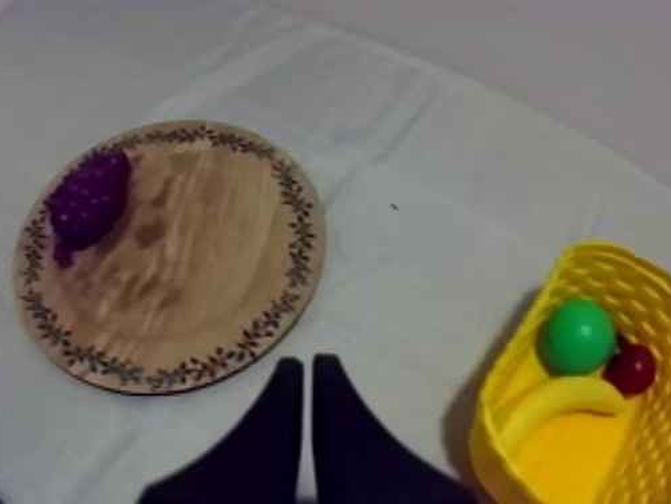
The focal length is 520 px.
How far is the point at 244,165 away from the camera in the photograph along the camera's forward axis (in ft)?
1.722

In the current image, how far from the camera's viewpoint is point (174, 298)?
1.454 feet

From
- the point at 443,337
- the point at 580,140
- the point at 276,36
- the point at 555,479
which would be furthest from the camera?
the point at 276,36

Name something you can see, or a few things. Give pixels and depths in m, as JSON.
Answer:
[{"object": "small red fruit", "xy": [631, 367], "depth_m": 0.393}, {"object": "grapes", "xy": [89, 201], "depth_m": 0.443}, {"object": "board", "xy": [200, 247], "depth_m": 0.474}, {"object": "basket", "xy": [654, 456], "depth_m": 0.346}, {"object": "banana", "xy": [567, 398], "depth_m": 0.385}, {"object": "round green fruit", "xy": [577, 335], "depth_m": 0.396}]

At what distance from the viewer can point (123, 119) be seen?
0.563 meters

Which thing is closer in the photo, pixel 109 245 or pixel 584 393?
pixel 584 393

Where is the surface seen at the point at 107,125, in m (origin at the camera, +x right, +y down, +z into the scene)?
(-0.267, -0.149, 0.558)

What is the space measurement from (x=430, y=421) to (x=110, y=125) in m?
0.471

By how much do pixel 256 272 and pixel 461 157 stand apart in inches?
10.41

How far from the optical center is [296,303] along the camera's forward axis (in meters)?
0.437

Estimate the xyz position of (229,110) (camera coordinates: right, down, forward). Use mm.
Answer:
(-122, -163, 578)

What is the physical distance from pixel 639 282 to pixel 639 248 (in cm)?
15.3

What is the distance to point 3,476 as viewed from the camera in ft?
1.116

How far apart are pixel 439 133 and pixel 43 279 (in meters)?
0.451

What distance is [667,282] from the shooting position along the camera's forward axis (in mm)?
373

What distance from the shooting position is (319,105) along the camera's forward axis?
1.941 ft

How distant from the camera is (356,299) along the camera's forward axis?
45.8 cm
